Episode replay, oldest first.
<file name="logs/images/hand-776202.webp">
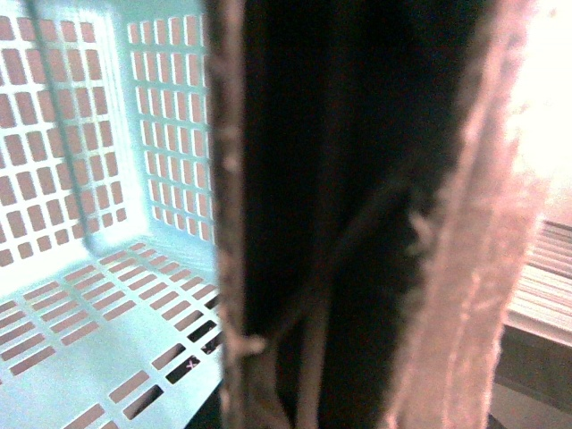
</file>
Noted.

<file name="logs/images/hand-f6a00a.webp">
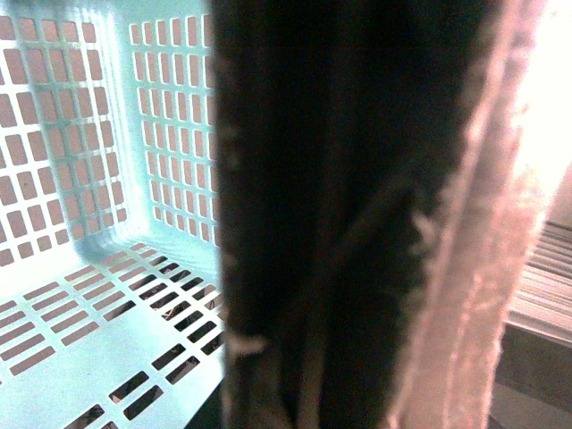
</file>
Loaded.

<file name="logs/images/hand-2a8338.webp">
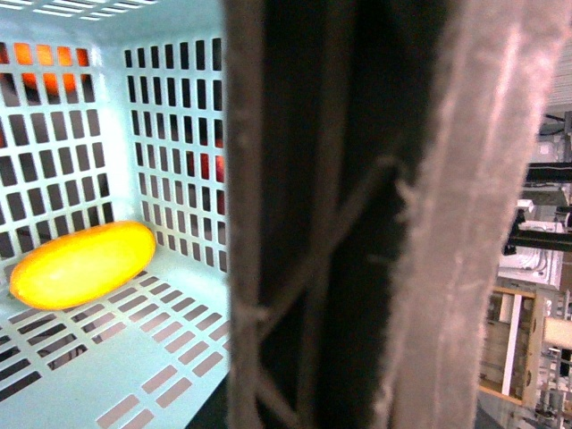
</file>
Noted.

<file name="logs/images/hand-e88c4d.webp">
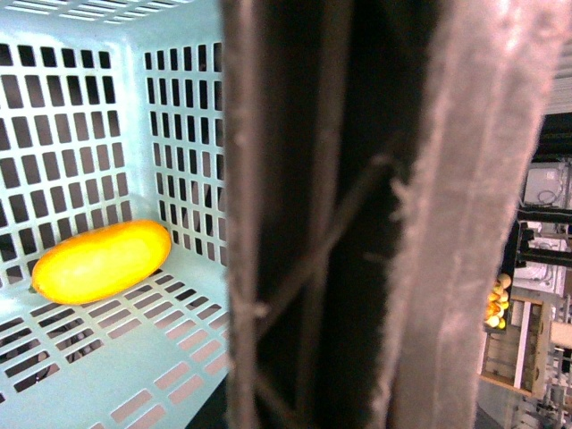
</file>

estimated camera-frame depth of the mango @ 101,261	291 millimetres
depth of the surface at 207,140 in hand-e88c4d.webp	290 millimetres
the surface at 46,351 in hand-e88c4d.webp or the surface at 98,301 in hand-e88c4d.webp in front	the surface at 46,351 in hand-e88c4d.webp
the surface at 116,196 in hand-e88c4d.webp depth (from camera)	336 millimetres
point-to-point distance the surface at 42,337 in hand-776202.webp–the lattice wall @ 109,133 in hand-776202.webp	166 millimetres
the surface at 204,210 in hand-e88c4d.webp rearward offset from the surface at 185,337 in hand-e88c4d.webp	48 millimetres
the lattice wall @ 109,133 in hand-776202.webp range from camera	301 millimetres
